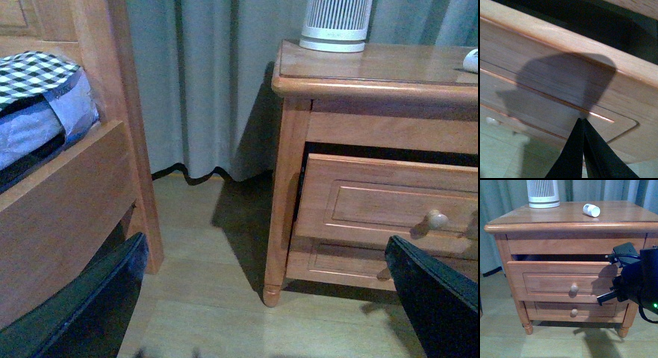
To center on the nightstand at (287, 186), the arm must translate right.
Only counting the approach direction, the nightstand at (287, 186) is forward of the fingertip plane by 30.3 cm.
